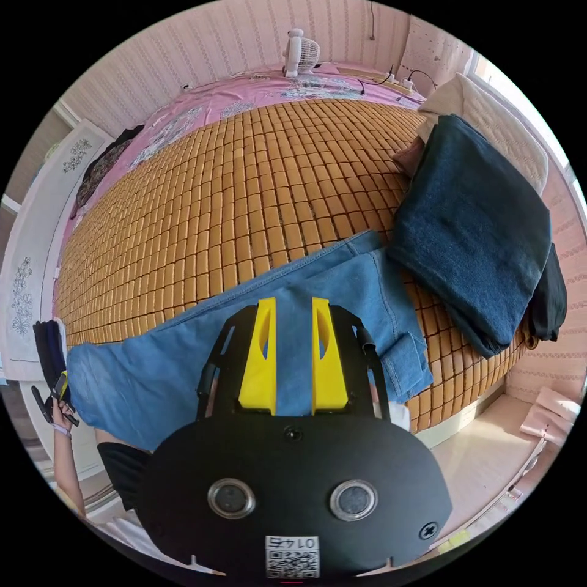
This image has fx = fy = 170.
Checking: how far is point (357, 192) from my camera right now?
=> 0.20 metres
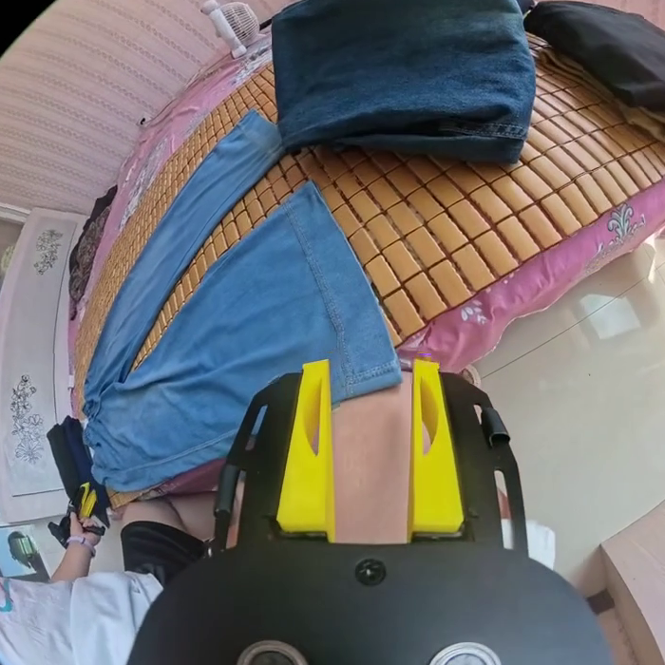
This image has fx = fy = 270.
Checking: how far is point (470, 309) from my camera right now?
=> 0.18 metres
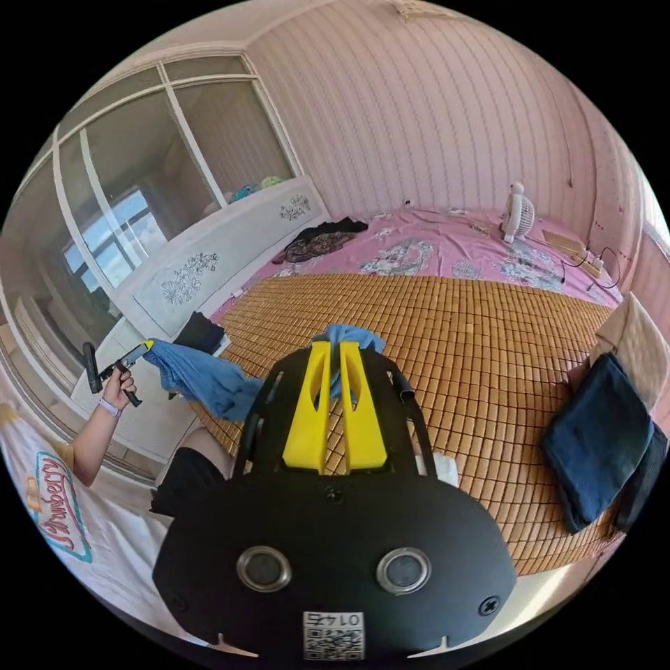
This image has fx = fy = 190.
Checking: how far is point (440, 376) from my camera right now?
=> 0.37 metres
